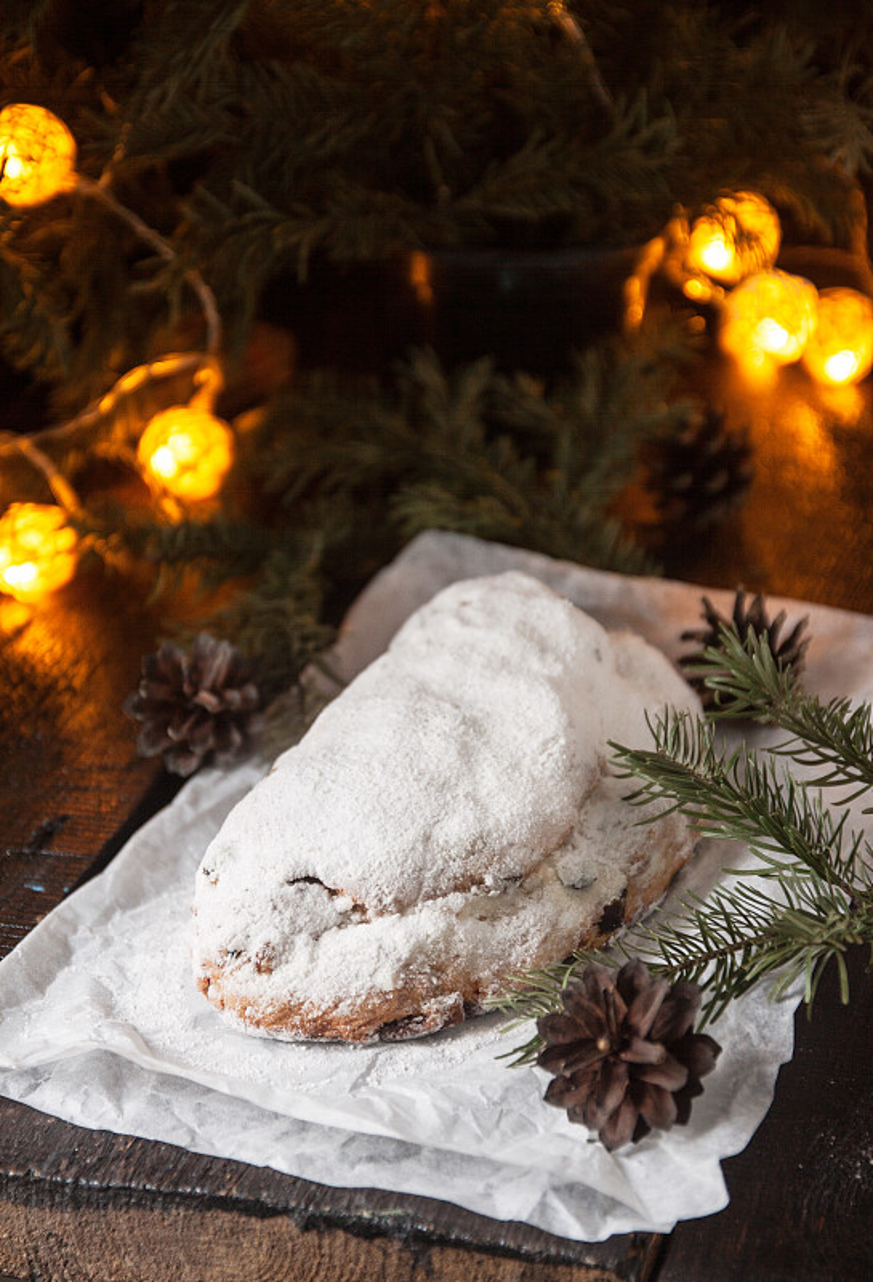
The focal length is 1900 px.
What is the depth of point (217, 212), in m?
0.802
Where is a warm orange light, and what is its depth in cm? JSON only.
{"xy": [769, 319], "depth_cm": 95.9}
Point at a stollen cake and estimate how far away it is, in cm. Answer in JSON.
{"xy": [442, 822], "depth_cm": 62.0}
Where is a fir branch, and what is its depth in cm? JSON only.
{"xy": [736, 797], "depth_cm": 58.1}
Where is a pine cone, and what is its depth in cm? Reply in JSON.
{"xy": [625, 1053], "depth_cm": 56.1}
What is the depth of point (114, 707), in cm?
79.6
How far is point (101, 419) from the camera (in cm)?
89.4
